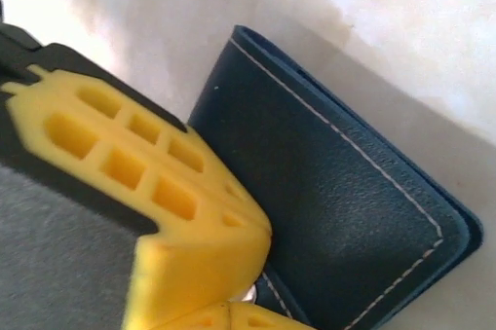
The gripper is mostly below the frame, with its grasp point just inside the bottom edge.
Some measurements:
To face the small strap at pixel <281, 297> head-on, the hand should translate 0.012 m to the right and 0.006 m up.
